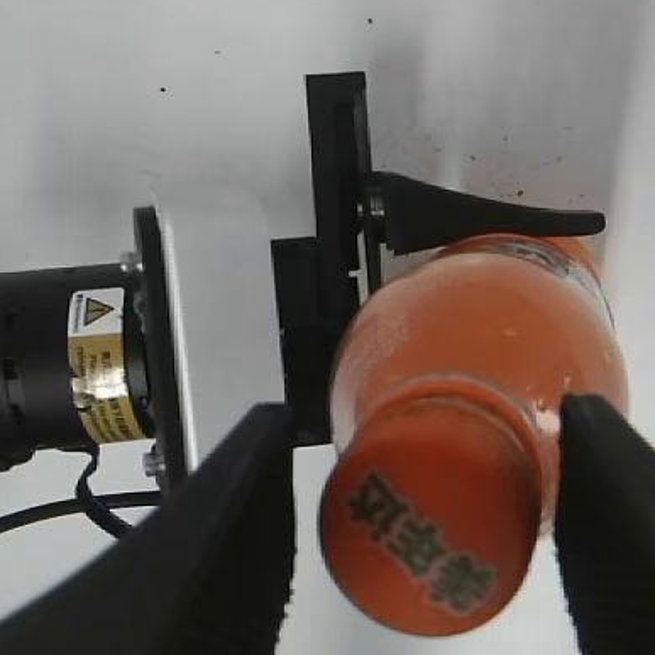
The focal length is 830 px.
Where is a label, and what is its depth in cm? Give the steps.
Position in the image: (95, 317)
Endpoints: (90, 289), (112, 442)
Size in the image = √((112 − 90)² + (442 − 289)²) = 155 px
True size ≈ 4.3 cm
Distance = focal length × true size / size in the image = 830 × 4.3 / 155 = 23.0 cm
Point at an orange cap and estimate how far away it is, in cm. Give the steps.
Position in the image: (429, 511)
Endpoints: (379, 621), (485, 411)
Size in the image = √((485 − 379)² + (621 − 411)²) = 235 px
True size ≈ 2.9 cm
Distance = focal length × true size / size in the image = 830 × 2.9 / 235 = 10.2 cm
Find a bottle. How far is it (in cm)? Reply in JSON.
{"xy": [462, 354], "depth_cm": 13.0}
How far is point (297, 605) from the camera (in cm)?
38.2
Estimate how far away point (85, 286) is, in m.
0.23
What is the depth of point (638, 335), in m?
0.34
